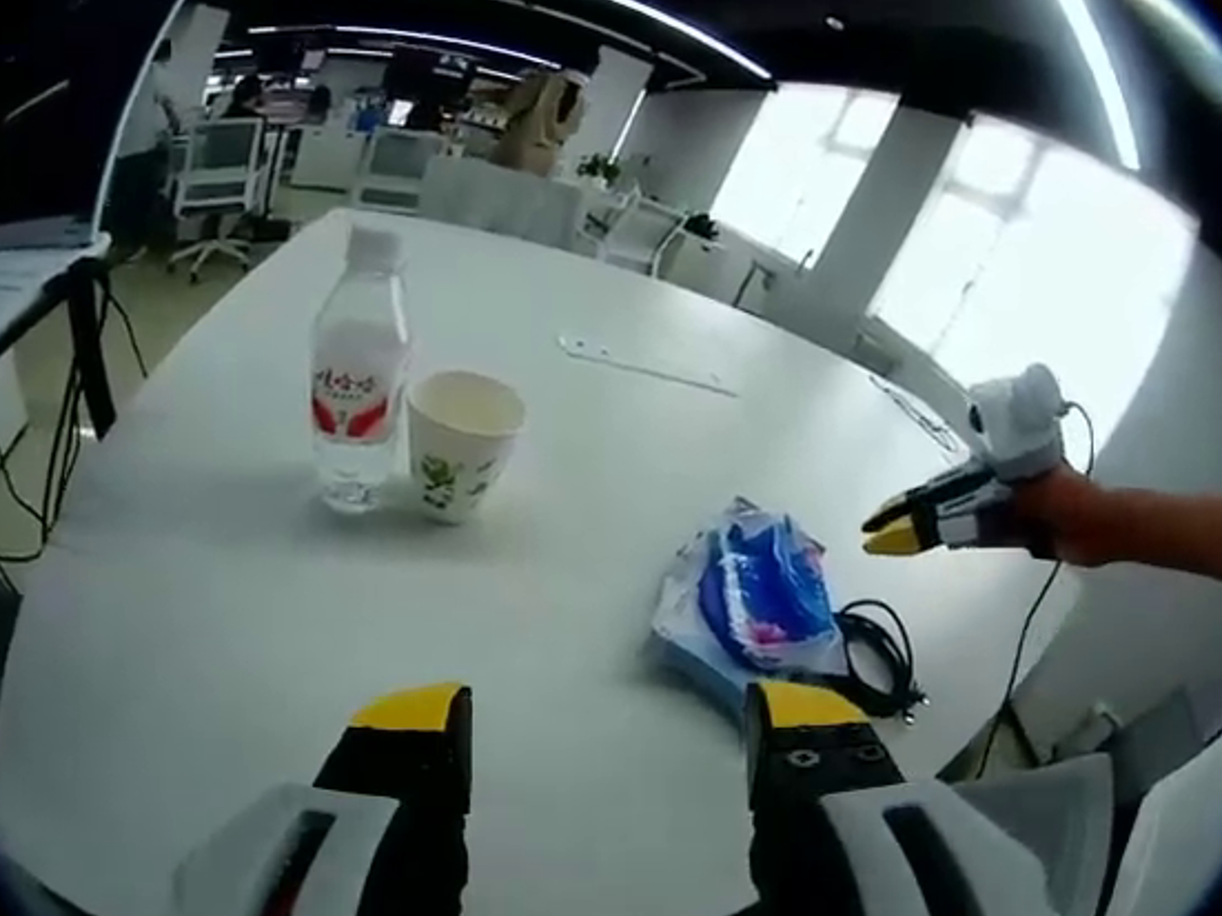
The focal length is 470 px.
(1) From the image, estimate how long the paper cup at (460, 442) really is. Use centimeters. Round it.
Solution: about 9 cm
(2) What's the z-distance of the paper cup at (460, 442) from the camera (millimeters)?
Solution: about 250 mm
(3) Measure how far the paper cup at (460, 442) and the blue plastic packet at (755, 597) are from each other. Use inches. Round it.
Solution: about 9 in
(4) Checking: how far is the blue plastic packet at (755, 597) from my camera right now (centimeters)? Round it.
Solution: about 33 cm
